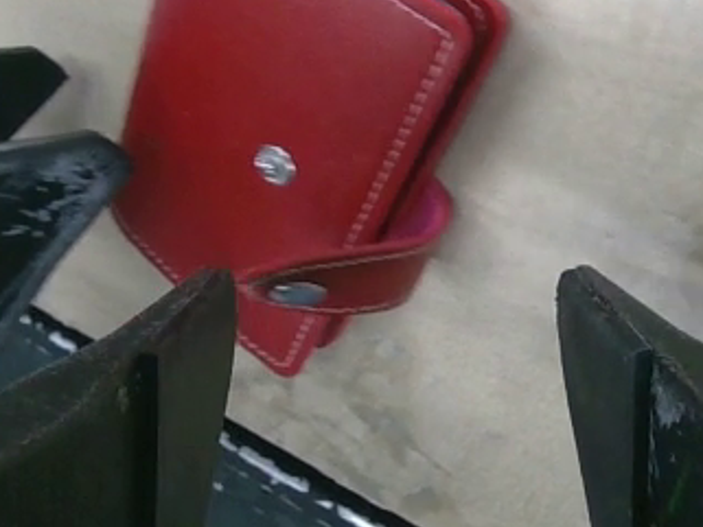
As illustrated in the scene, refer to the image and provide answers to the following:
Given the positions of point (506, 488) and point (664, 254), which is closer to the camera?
point (664, 254)

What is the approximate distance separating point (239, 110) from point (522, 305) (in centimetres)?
7.3

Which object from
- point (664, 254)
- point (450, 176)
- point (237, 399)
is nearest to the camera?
point (664, 254)

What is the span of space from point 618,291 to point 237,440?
16.8 centimetres

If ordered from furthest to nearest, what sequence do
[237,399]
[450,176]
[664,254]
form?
1. [237,399]
2. [450,176]
3. [664,254]

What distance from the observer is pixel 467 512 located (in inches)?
8.74

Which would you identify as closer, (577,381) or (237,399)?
(577,381)

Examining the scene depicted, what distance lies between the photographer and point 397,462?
23.0cm

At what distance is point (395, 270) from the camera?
176mm

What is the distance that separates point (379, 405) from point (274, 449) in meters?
0.051

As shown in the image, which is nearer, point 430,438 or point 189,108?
point 189,108

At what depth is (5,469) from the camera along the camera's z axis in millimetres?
68

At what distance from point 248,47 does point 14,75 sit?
0.294ft

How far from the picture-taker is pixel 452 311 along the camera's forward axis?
196 millimetres

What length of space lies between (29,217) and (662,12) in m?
0.128

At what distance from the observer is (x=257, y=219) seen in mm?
192

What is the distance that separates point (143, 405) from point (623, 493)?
0.060 metres

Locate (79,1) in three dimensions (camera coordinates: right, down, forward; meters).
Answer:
(-0.074, -0.071, 0.232)

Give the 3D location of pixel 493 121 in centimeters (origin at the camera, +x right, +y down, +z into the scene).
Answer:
(2.8, -2.8, 16.9)

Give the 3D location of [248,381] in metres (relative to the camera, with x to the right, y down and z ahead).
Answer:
(-0.030, 0.034, 0.256)

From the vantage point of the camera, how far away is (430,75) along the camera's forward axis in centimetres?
15.0

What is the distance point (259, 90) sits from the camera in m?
0.175

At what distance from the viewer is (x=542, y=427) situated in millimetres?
194
